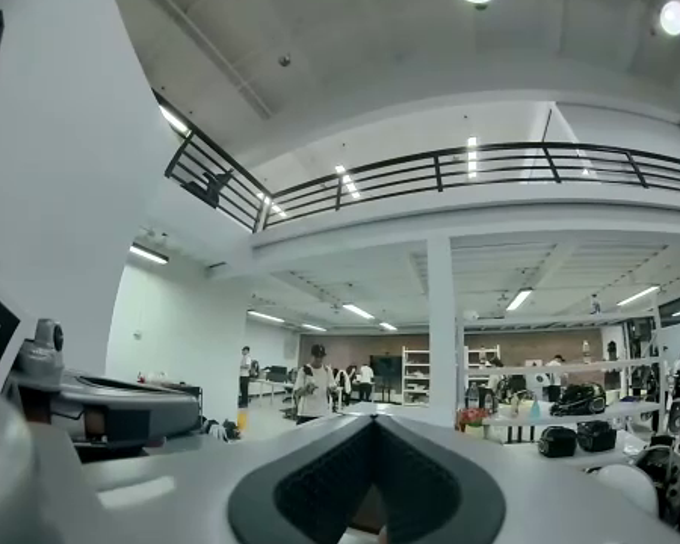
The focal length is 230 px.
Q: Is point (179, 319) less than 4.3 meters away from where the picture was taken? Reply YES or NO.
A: YES
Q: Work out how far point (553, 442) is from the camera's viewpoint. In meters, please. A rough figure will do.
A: That's 1.0 meters.
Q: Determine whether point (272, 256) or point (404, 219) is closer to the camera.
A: Point (404, 219), by the look of it.
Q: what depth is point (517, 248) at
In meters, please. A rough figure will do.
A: Roughly 2.2 meters from the viewpoint.
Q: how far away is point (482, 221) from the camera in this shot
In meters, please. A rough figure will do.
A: 1.8 meters.
